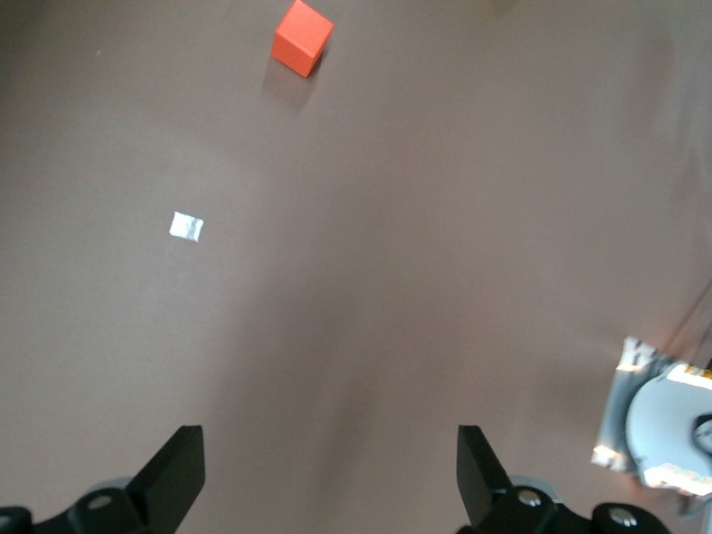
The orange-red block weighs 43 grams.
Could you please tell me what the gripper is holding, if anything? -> Nothing; it is empty.
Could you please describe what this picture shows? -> A robot gripper's two black fingers are seen over a plain brownish-grey surface with an orange-red block, a small shiny pale scrap and, at the right edge, part of a device with a round silvery disc.
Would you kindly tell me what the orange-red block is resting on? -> The block is on a plain brownish-grey surface.
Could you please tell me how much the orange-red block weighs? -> 43 grams
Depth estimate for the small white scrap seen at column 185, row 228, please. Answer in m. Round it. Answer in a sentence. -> It's roughly 0.46 m from the lens.
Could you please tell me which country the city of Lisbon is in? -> Portugal
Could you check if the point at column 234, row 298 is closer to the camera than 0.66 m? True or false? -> True
